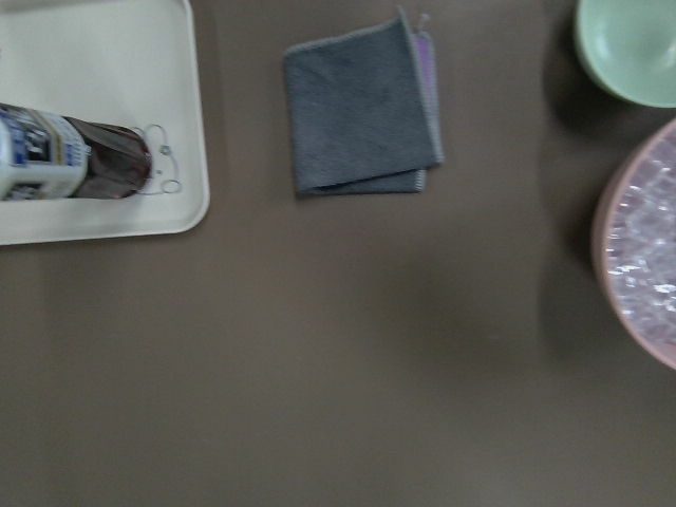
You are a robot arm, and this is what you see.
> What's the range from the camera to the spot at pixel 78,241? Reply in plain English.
0.470 m, roughly.
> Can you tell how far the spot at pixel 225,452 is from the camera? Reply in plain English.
0.484 m from the camera.
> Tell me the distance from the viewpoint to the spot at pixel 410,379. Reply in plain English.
About 0.455 m from the camera.
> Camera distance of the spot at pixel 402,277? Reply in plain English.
The camera is 0.442 m from the spot at pixel 402,277.
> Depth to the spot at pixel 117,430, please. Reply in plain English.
The spot at pixel 117,430 sits about 0.494 m away.
